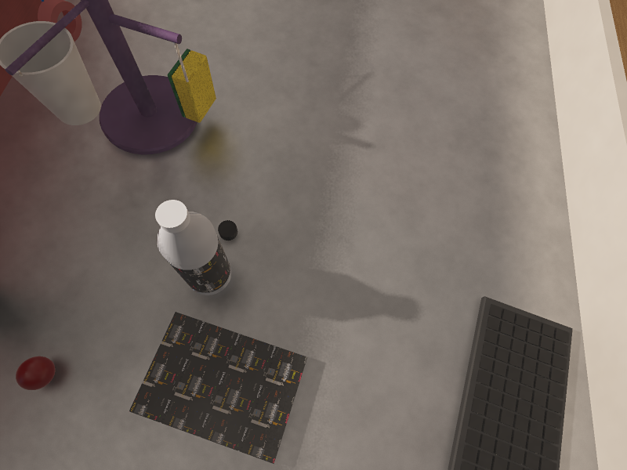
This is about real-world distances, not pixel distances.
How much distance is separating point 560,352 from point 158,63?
0.801 m

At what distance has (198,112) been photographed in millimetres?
599

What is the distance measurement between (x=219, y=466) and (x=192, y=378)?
0.109 m

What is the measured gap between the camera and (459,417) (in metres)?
0.503

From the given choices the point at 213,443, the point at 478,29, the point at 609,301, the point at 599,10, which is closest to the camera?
the point at 213,443

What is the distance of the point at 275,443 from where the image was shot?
1.531 ft

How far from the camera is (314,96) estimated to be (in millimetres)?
698

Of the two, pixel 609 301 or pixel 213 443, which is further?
pixel 609 301

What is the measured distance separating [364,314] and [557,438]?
0.286 metres

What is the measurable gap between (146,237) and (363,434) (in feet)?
1.342

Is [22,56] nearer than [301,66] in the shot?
Yes

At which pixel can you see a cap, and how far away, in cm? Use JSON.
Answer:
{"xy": [227, 230], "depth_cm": 57.4}

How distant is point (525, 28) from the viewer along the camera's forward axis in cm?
80.4

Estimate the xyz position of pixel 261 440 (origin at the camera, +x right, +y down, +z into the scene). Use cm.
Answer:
(-6.3, 24.8, 46.7)

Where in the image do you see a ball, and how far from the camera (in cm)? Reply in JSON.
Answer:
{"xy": [35, 373], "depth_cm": 46.3}

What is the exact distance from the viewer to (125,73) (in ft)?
1.816

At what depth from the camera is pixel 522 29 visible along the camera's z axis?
802 millimetres

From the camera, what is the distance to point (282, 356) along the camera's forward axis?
1.658 ft

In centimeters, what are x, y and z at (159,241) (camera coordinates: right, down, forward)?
(-16.5, 0.7, 41.5)

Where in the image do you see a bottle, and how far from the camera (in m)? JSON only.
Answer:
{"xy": [192, 247], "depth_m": 0.408}

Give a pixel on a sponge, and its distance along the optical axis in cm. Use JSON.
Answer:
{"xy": [197, 87], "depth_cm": 56.6}
